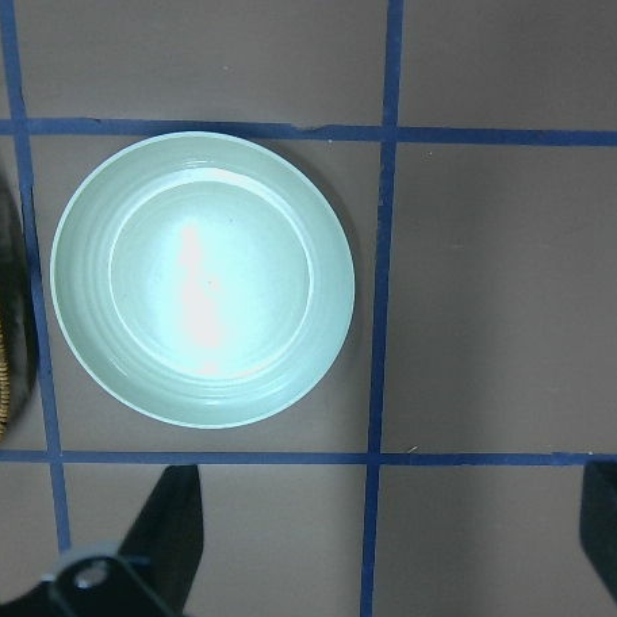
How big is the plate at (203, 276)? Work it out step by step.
Physical span ≈ 19.6 cm
Opposite edges: (50, 279), (353, 279)
Apparent span = 353 - 50 = 303 px
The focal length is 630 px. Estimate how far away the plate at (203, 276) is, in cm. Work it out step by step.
Distance from the camera = focal length · physical span / apparent span = 630 · 19.6 / 303 = 40.8 cm
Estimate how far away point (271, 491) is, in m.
0.484
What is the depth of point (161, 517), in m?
0.119
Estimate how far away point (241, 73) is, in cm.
39.8
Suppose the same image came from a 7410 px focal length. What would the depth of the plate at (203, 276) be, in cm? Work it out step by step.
Distance from the camera = focal length · physical span / apparent span = 7410 · 19.6 / 303 = 479.3 cm
